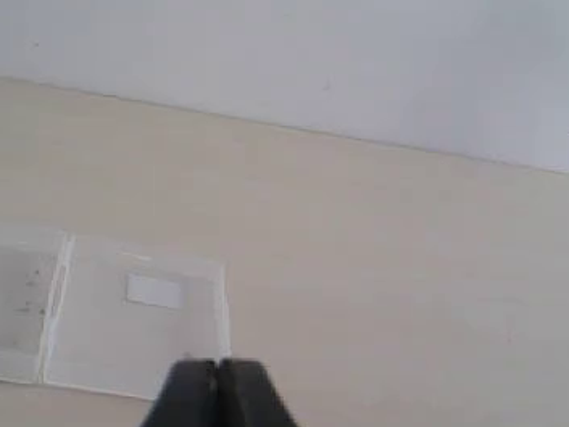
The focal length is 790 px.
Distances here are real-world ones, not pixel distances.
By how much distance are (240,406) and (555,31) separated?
694 millimetres

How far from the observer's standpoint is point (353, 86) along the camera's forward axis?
2.362 ft

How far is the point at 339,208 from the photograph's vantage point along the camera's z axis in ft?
2.027

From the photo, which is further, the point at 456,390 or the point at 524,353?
the point at 524,353

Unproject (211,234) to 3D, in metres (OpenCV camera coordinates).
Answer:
(-0.049, 0.014, 0.536)

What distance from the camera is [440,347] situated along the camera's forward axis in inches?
19.66

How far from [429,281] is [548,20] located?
295 millimetres

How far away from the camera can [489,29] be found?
712 mm

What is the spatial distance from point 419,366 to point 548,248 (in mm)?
228

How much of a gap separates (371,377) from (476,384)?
0.067m

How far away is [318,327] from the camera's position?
1.576 ft

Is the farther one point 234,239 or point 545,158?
point 545,158

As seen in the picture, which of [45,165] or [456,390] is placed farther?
[45,165]

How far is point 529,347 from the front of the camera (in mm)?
526

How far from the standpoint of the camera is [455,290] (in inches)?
22.04

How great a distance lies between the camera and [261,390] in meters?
0.106

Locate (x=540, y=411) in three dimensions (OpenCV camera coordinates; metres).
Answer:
(0.145, 0.113, 0.472)

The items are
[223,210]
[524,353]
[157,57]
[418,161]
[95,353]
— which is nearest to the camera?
[95,353]

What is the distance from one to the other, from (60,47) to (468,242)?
36.7cm

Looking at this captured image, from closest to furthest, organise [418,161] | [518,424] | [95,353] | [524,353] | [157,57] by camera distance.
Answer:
[95,353] < [518,424] < [524,353] < [157,57] < [418,161]

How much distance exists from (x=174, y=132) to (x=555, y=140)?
373 mm

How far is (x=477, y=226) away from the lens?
2.147ft

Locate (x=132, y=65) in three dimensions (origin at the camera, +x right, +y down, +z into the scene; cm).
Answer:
(-13.0, -12.8, 67.2)
